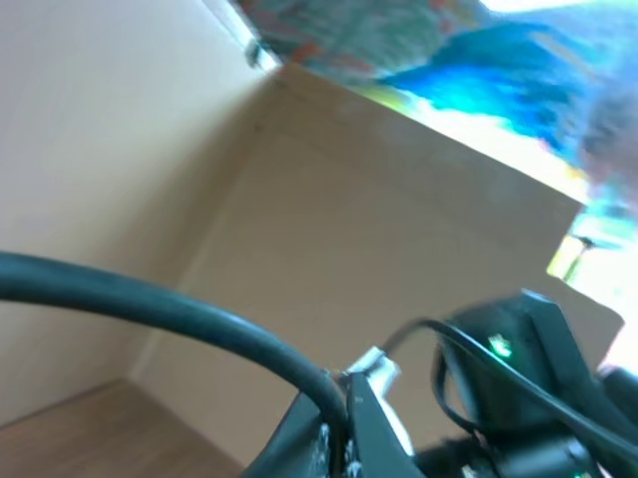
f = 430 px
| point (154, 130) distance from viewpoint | 67.2 cm |
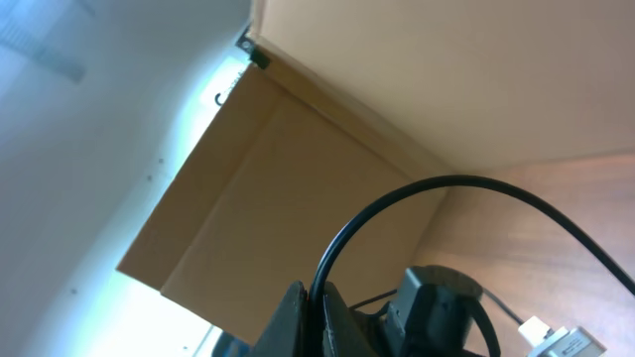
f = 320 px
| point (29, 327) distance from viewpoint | 197.5 cm |
